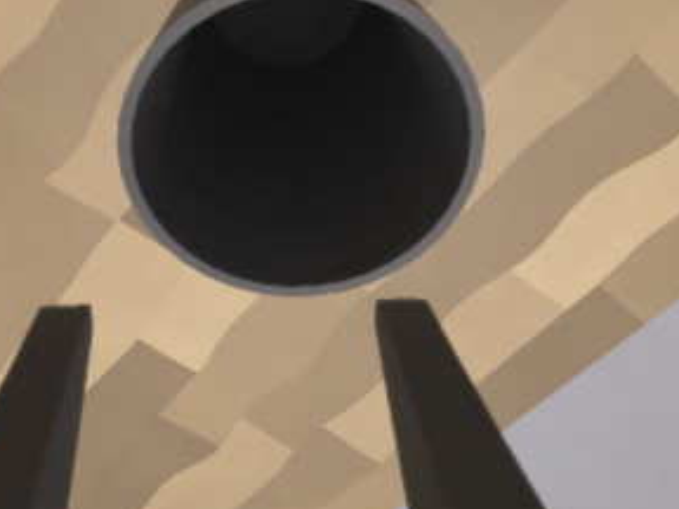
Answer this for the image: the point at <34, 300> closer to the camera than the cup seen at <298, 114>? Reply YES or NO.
NO.

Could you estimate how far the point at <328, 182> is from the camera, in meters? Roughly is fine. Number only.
0.23

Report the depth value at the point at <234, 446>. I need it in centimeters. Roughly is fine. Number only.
39

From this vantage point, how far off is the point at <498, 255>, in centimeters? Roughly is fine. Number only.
34

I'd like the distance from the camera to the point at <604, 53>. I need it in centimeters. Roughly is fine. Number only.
29

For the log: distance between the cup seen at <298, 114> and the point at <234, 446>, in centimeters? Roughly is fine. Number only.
20

